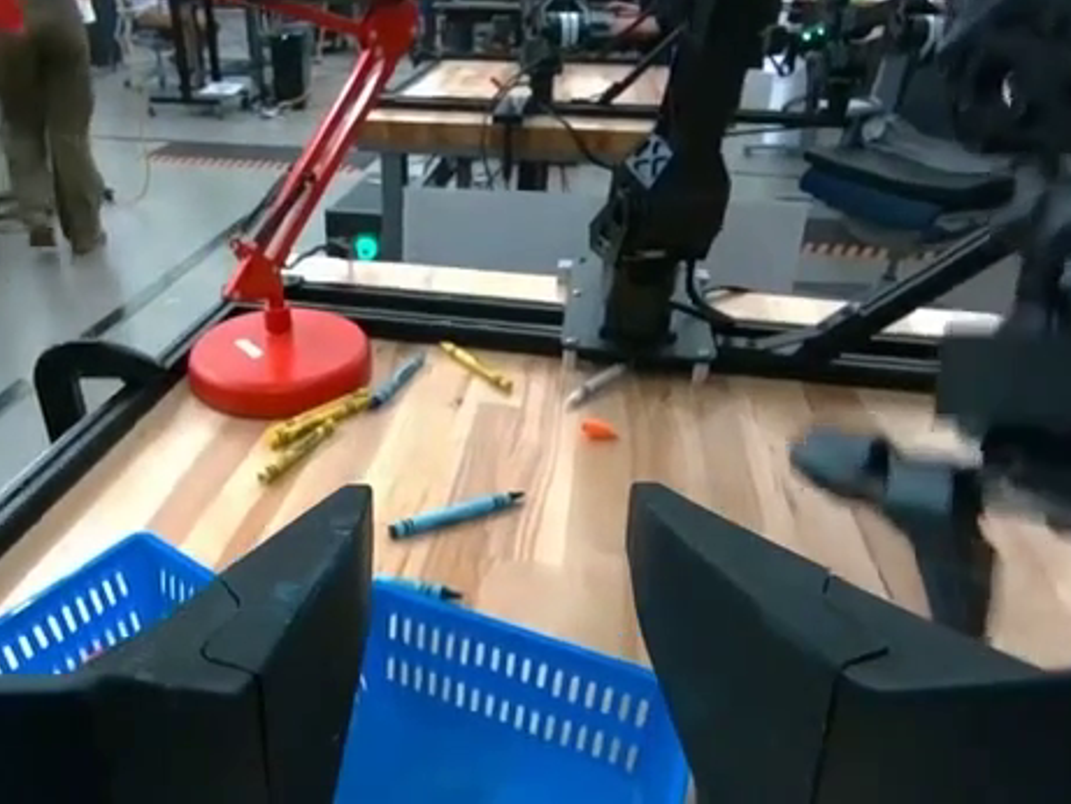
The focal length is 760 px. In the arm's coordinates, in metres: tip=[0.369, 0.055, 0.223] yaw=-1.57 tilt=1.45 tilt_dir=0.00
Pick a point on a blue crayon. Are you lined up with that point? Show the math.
Blue crayon: pixel (423, 523)
Where the gripper would land, going straight down: below the image
Gap right in the image: about -0.019 m
Gap up in the image: about 0.286 m
Image right, in the arm's axes = (cos(yaw), sin(yaw)) = (cos(-1.57), sin(-1.57)) = (0.001, -1.000)
Image up, in the arm's axes = (-sin(yaw), cos(yaw)) = (1.000, 0.001)
Move = gap right * image right + gap up * image up = -0.019 * (0.001, -1.000) + 0.286 * (1.000, 0.001) = (0.286, 0.019) m
Goal = tip + move = (0.369, 0.055) + (0.286, 0.019) = (0.655, 0.074) m
Length of the move = sqrt(0.286^2 + 0.019^2) = 0.287 m
Lined up (within 0.02 m)? 0.287 >= 0.02, so no
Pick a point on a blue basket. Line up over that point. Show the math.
Blue basket: pixel (502, 714)
Where the gripper would land, going straight down: below the image
Gap right in the image: about 0.018 m
Gap up in the image: about 0.144 m
Image right, in the arm's axes = (cos(yaw), sin(yaw)) = (cos(-1.57), sin(-1.57)) = (0.001, -1.000)
Image up, in the arm's axes = (-sin(yaw), cos(yaw)) = (1.000, 0.001)
Move = gap right * image right + gap up * image up = 0.018 * (0.001, -1.000) + 0.144 * (1.000, 0.001) = (0.144, -0.018) m
Goal = tip + move = (0.369, 0.055) + (0.144, -0.018) = (0.513, 0.037) m
Length of the move = sqrt(0.144^2 + (-0.018)^2) = 0.145 m
Lined up to begin with (within 0.02 m)? 0.145 >= 0.02, so no
